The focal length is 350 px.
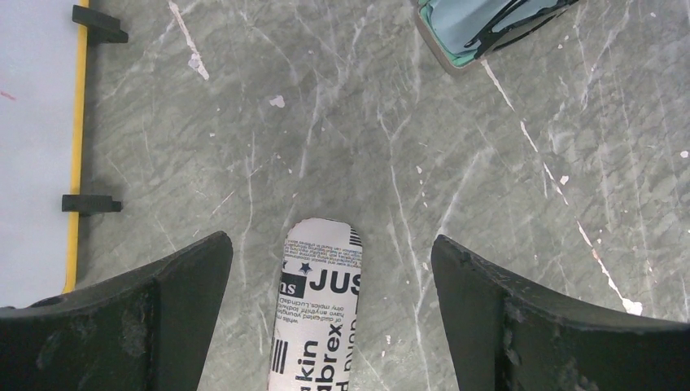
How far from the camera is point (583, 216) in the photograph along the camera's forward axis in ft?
1.00

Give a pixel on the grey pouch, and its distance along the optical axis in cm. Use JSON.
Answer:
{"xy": [321, 326], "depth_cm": 25.7}

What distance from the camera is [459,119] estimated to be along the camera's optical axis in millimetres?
309

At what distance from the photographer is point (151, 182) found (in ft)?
0.98

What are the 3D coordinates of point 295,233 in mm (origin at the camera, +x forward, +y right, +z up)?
(267, -37, -27)

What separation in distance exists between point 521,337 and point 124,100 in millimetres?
345

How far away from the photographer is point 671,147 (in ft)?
1.02

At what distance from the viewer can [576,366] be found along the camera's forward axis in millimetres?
57

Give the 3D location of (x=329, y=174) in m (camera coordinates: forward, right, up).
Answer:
(0.303, -0.013, 0.020)

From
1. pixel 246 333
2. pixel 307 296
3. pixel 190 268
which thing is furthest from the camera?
pixel 246 333

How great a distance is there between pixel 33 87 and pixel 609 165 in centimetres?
47.0

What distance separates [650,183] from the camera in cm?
30.8

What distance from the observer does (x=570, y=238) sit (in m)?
0.30

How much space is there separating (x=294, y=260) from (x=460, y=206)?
14.9 cm

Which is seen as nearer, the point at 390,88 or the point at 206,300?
the point at 206,300

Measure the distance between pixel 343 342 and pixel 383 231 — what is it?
9.4 centimetres

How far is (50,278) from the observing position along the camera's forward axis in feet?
0.84

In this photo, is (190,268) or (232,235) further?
(232,235)
